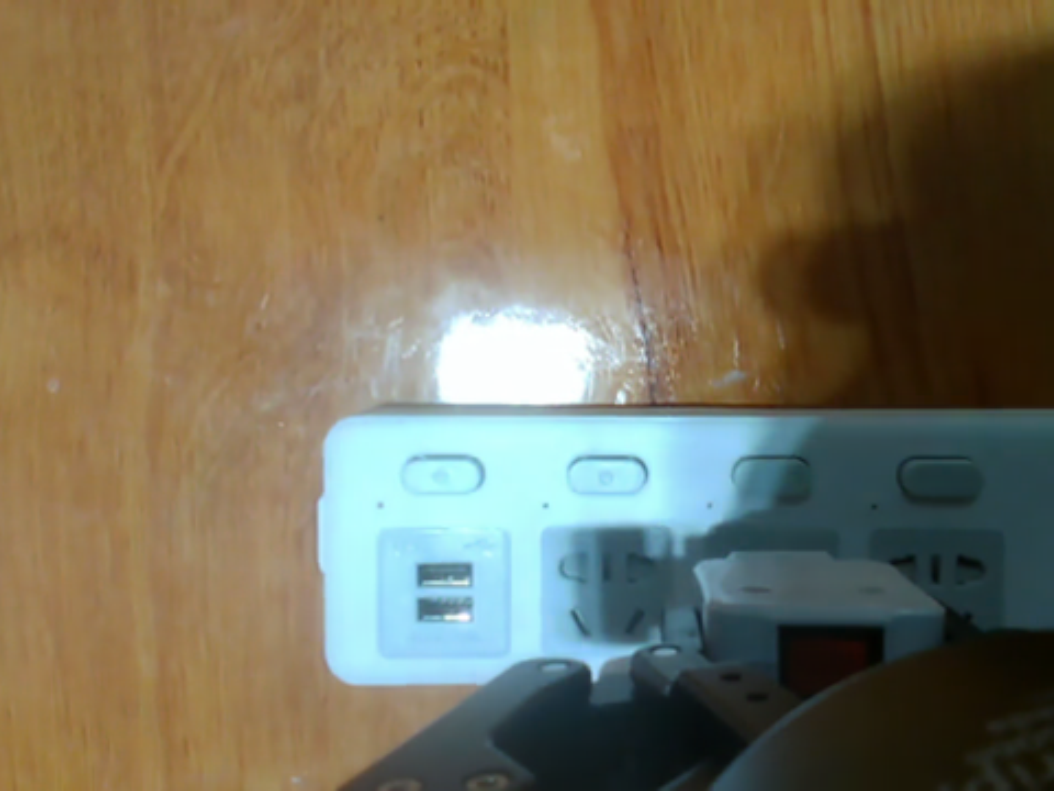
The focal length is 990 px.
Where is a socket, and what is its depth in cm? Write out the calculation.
Pixel: (604, 561)
Endpoints: (543, 591), (668, 591)
Size in pixels = 668 - 543 = 125 px
True size ≈ 3.2 cm
Distance = focal length · true size / size in pixels = 990 · 3.2 / 125 = 25.3 cm
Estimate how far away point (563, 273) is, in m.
0.282
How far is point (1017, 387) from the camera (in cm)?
28.3
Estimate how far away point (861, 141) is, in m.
0.280
